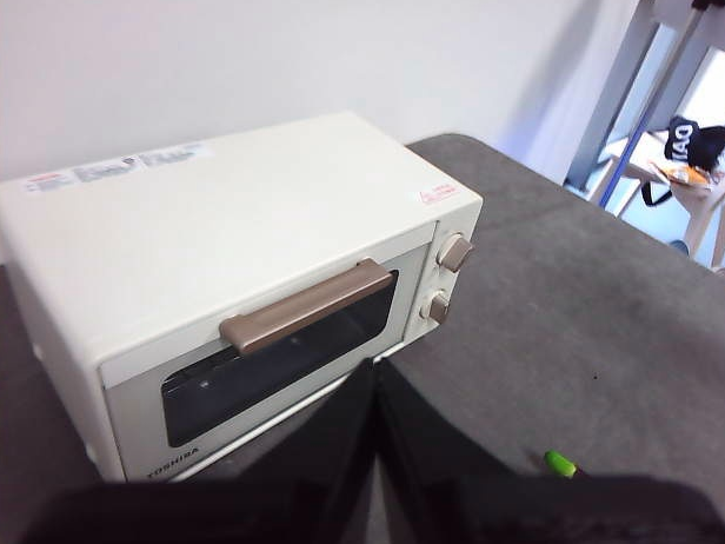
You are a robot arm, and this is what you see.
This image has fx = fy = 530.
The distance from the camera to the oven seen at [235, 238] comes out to 40.5 cm.
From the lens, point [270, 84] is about 74.3 cm away.
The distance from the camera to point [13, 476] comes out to 45.2 cm.
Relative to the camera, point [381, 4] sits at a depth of 79.7 cm.
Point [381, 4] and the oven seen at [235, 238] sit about 55.6 cm from each other.
